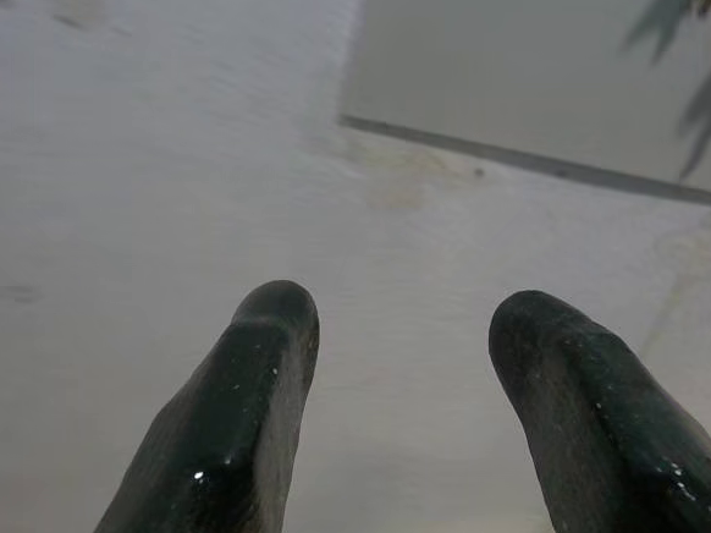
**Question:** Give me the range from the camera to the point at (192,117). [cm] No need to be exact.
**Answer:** about 28 cm

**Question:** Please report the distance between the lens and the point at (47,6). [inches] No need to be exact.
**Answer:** about 10 in

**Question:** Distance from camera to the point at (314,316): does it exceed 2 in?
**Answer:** yes

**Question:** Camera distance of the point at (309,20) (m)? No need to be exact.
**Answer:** about 0.26 m

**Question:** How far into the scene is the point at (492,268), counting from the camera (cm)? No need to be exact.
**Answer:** about 33 cm

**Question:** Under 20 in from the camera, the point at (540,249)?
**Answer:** yes

